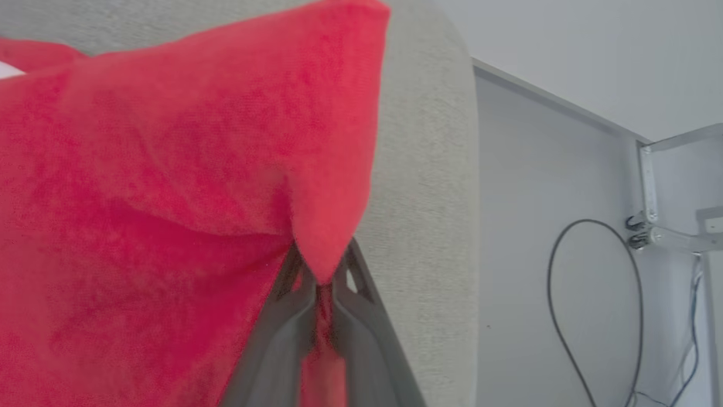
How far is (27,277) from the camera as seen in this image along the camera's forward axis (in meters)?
0.133

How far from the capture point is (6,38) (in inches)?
6.43

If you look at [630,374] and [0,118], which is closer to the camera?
[0,118]

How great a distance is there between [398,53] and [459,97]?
0.238 ft

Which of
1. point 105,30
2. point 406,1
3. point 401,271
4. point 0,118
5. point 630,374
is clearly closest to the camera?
point 0,118

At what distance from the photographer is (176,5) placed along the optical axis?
21.7cm

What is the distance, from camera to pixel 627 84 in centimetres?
91.1

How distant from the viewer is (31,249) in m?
0.134

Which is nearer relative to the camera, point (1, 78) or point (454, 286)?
point (1, 78)

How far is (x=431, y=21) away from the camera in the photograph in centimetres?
36.2

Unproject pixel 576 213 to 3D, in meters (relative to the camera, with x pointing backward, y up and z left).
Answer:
(-0.985, -0.023, -0.520)

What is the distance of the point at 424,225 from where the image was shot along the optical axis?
0.903ft

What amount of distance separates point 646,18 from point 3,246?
946 millimetres

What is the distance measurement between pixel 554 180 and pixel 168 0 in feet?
3.128

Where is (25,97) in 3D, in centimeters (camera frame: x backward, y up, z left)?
(-13.7, 4.3, 13.8)

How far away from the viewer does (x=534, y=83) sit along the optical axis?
91.1 cm

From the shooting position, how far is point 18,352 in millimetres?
126

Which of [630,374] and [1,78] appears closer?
[1,78]

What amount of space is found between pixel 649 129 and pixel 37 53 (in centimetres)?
136.6

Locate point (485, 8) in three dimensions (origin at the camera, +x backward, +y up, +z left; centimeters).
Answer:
(-67.5, 34.7, -22.0)

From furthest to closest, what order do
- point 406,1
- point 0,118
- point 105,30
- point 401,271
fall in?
point 406,1, point 401,271, point 105,30, point 0,118

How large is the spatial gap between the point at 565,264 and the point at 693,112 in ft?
1.833

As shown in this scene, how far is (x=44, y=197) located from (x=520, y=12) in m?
0.770
